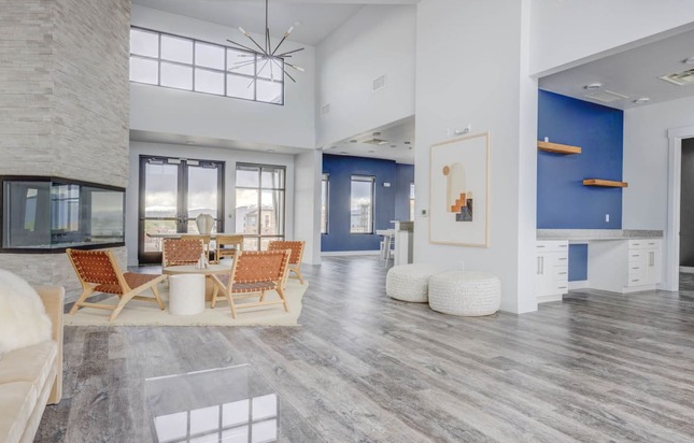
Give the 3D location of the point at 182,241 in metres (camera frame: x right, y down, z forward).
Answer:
(-2.61, 0.32, 6.54)

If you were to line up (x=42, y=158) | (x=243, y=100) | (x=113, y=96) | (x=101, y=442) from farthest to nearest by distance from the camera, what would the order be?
(x=243, y=100) → (x=113, y=96) → (x=42, y=158) → (x=101, y=442)

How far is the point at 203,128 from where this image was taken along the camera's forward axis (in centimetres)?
913

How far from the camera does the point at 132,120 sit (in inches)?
331

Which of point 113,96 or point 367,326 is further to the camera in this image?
point 113,96

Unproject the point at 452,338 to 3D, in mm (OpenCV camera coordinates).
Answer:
(983, 1089, 3844)

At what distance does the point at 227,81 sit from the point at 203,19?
53.8 inches

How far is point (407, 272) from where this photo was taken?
5659 mm

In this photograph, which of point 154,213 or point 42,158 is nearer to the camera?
point 42,158

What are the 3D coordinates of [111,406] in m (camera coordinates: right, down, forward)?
(-1.33, 1.05, 2.33)

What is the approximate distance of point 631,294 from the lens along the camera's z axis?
646 centimetres

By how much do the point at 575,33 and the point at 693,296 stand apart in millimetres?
4668

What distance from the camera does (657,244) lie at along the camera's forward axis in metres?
6.89

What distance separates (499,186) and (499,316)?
1.61m

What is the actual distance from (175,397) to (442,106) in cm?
519

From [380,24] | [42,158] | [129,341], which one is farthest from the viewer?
[380,24]

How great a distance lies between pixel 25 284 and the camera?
7.36ft

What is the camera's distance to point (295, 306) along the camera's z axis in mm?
5071

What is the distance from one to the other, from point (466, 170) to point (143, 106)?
22.0ft

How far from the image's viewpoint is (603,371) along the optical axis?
300 centimetres

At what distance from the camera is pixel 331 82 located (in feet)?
32.2

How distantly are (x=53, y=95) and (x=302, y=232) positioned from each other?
254 inches

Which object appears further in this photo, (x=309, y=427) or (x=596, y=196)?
(x=596, y=196)
